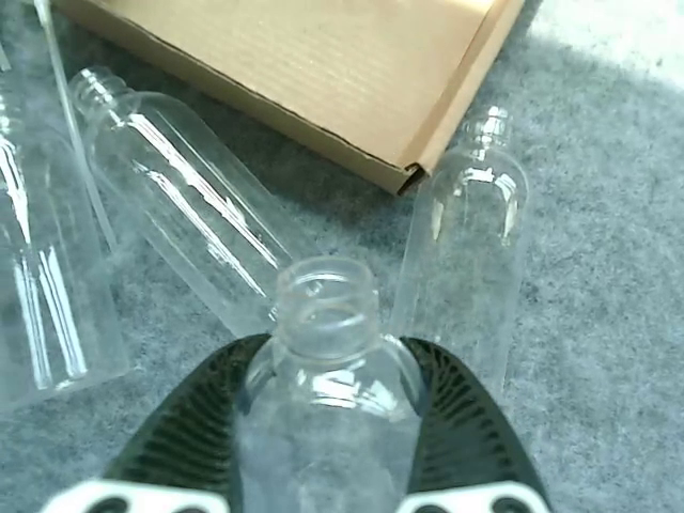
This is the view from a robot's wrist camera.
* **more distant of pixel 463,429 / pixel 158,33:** pixel 158,33
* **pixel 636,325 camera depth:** 197 millimeters
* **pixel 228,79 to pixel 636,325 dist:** 182 millimeters
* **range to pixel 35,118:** 187 millimeters
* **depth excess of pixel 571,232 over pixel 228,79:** 42 millimeters
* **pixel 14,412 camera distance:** 177 millimeters
